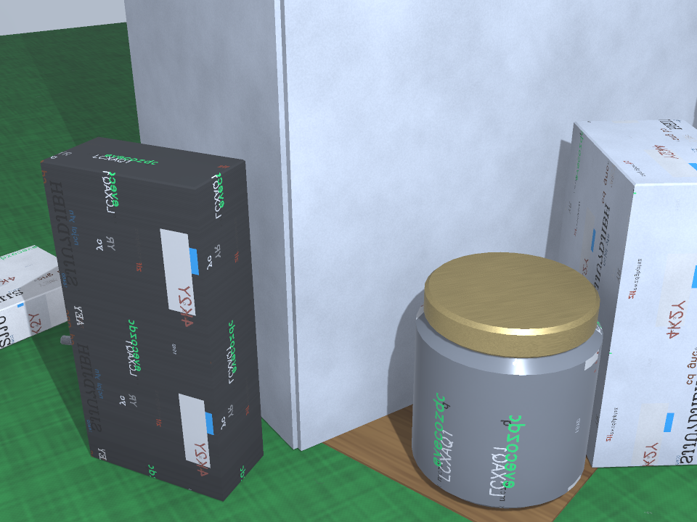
I'm wondering how far the jar at <504, 378> is from the box at <638, 283>. Reply in plain English.
7.9 centimetres or so.

If I'm looking through this camera, how far away is the jar at <504, 378>? Reply in plain English.
37.3 centimetres, roughly.

What's the camera's distance to the box at <638, 283>? Reply in plain English.
Roughly 39.1 centimetres.

